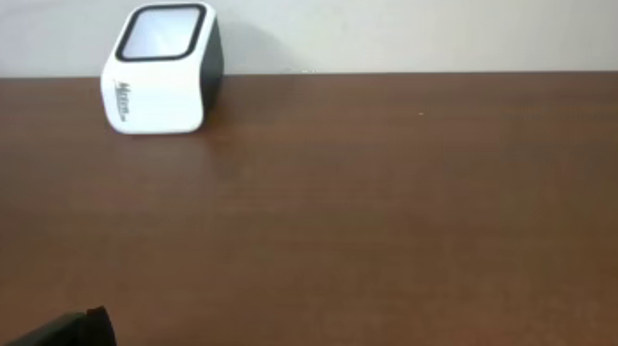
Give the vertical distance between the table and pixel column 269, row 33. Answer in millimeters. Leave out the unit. 48
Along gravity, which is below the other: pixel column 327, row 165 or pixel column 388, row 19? pixel column 327, row 165
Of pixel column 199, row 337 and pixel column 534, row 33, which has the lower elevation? pixel column 199, row 337
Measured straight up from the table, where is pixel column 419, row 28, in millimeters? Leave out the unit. 49
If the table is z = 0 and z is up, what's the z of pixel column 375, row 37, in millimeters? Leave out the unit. 41
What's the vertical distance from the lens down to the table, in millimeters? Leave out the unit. 247
